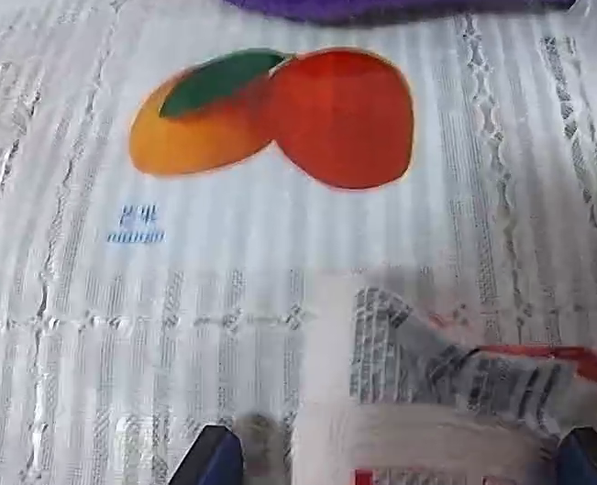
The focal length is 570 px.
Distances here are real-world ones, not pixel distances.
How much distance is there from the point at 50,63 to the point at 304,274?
0.407 feet

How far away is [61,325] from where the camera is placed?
5.43 inches

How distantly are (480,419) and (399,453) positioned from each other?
18 mm

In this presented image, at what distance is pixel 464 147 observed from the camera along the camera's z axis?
0.496 feet

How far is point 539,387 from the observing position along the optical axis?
107mm

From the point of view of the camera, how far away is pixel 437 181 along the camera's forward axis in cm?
14.7

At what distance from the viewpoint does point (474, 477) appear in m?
0.097

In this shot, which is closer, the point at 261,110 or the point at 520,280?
the point at 520,280

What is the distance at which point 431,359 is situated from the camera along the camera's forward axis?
0.105 metres

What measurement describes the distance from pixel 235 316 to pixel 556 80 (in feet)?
0.396

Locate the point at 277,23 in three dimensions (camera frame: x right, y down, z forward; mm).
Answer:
(-9, -72, 178)

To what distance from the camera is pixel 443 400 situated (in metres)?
0.104

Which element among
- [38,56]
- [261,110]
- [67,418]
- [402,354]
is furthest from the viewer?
[38,56]

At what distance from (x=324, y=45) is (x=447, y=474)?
13.1 cm

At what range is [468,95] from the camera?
15.9 cm

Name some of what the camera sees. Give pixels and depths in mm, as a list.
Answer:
- fruit-print tablecloth (41, 225): 152 mm
- crumpled white snack packet (426, 479): 96 mm

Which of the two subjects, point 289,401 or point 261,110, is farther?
point 261,110

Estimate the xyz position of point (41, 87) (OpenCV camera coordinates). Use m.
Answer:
(-0.090, -0.054, 0.176)
